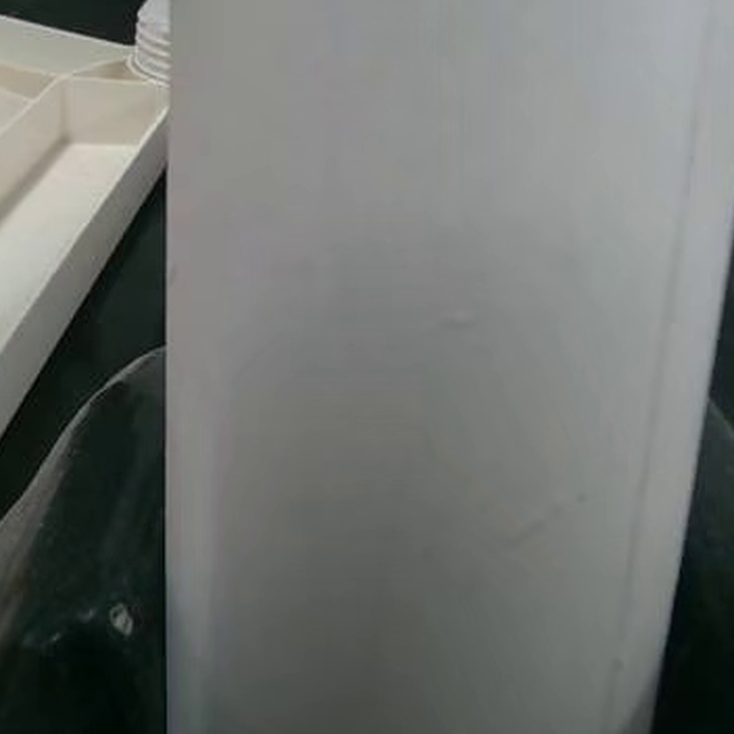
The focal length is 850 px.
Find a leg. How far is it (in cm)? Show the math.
Location: (455, 311)
Opposite edges: (167, 286), (721, 292)
Apparent span = √((721 − 167)² + (292 − 286)²) = 554 px
Actual span ≈ 3.8 cm
Distance from the camera = focal length × actual span ÷ apparent span = 850 × 3.8 ÷ 554 = 5.8 cm
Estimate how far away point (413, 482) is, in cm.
5.5
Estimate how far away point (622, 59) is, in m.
0.053
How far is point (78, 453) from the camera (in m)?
0.068
